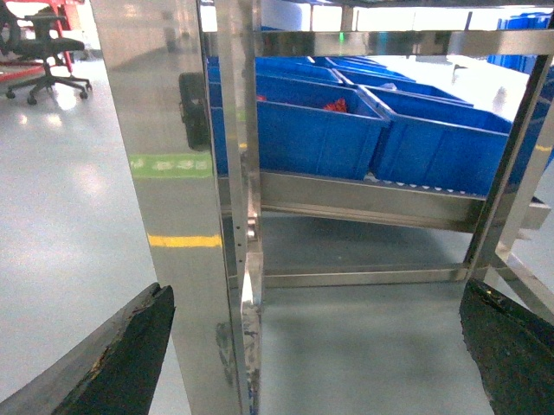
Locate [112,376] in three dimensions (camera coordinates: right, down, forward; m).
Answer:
(-0.035, 0.033, 0.070)

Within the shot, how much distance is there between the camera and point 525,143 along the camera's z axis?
708 millimetres

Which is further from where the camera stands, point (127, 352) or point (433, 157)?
point (433, 157)

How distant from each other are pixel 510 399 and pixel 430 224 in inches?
35.29

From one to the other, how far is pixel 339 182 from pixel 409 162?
0.659ft

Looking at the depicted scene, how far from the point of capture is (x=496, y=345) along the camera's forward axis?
84 mm

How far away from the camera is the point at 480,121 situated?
116.8 centimetres

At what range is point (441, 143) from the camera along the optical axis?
85.3cm

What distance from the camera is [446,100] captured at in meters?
1.178

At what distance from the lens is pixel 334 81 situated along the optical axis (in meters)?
1.222

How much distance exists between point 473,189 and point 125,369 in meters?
1.027

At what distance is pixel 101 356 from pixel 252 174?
649 millimetres

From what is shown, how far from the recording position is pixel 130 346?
3.00 inches

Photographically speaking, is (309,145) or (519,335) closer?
(519,335)

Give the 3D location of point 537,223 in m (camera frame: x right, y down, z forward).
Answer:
(0.684, 0.027, 0.922)

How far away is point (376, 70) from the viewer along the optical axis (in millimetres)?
1848

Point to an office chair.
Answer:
(44, 51)

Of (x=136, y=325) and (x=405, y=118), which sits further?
(x=405, y=118)
